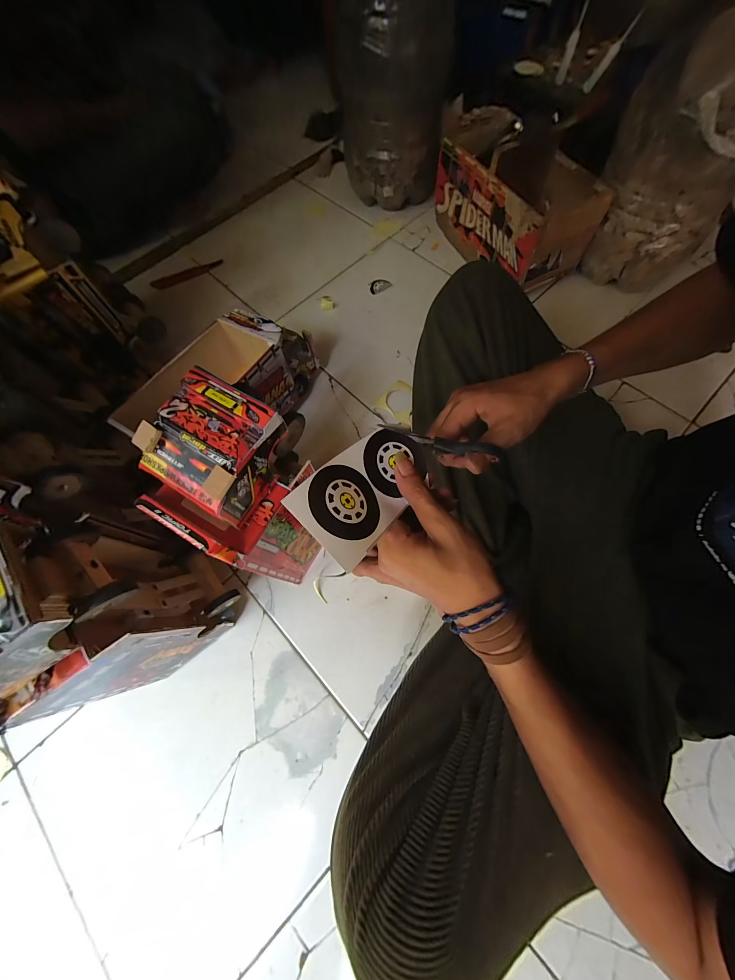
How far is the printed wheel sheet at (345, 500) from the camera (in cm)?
25.4
